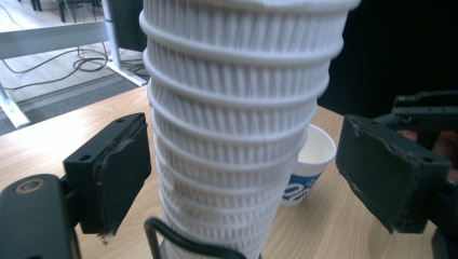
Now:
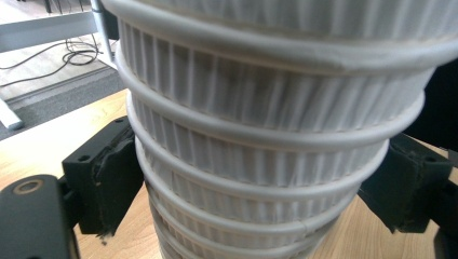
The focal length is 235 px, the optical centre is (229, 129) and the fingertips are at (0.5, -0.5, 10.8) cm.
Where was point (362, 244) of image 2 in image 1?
[350, 233]
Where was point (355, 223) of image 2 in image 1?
[345, 215]
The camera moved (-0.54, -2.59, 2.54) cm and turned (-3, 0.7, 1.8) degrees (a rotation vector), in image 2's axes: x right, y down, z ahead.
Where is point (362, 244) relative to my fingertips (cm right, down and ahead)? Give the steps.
In image 1: (350, 233)
Lens distortion: small
With the camera's turn undone = (350, 233) rotated by (3, -0.7, -1.8) degrees = (347, 214)
Parallax in y = 214 - 244 = -30 px
Pixels from centre = 214 - 129 = 85 px
Depth = (focal length * move down - pixels from centre * move ahead) / parallax = (235 * (-2.59) - 85 * 2.54) / (-30) = (-608.65 - 215.9) / (-30) = -824.55 / (-30) = 27.5 cm
Right of the camera ≈ 15.8 cm
Down from the camera ≈ 13.6 cm
From the fingertips = (right, down, depth) - fingertips = (15.8, 13.6, 27.5) - (0.5, -0.5, 10.8) = (15.3, 14.1, 16.7) cm
Between the fingers? no
